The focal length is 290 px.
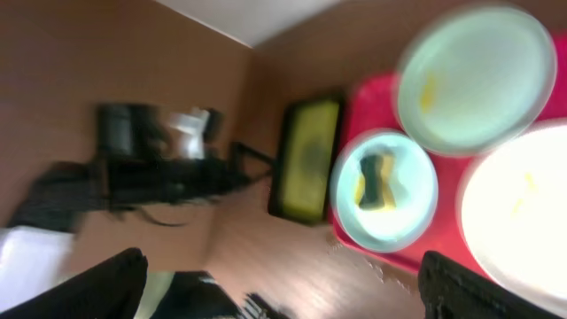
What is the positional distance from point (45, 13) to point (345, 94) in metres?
0.824

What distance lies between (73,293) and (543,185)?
0.416 m

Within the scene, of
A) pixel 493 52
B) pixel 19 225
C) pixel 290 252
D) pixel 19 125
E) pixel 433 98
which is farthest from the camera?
pixel 19 125

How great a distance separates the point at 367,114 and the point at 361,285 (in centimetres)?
29.9

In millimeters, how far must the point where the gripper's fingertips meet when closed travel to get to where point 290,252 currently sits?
560

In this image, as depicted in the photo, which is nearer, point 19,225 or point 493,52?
point 19,225

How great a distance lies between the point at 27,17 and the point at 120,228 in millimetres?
617

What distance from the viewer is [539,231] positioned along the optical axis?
306 mm

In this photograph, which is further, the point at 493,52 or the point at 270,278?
the point at 270,278

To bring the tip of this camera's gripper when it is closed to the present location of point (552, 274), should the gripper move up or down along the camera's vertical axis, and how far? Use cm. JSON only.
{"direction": "down", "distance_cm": 8.4}

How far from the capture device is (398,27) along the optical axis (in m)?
0.522

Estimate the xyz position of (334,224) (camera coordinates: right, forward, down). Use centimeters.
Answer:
(10.0, 53.8, 12.4)

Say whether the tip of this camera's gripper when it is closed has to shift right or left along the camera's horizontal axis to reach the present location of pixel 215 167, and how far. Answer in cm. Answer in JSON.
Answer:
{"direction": "left", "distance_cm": 8.5}

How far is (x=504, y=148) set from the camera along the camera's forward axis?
13.04 inches

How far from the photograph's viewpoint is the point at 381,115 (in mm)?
507

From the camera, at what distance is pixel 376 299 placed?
443 millimetres

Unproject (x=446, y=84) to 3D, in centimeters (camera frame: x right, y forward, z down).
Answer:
(24.1, 41.5, -10.7)

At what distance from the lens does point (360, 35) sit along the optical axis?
0.597 m

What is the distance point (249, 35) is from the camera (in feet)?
3.203

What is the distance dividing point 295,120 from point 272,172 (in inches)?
5.64

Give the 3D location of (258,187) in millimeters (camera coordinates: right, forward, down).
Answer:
(-62, 790, 80)

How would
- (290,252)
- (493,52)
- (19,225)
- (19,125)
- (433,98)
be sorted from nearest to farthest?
(19,225), (493,52), (433,98), (290,252), (19,125)

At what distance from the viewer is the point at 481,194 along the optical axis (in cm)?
35.2

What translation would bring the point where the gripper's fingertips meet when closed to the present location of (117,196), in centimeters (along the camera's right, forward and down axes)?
(-18.7, 23.2, 0.9)

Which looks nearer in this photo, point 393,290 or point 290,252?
point 393,290

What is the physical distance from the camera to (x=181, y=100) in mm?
957

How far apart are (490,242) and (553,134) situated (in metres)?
0.136
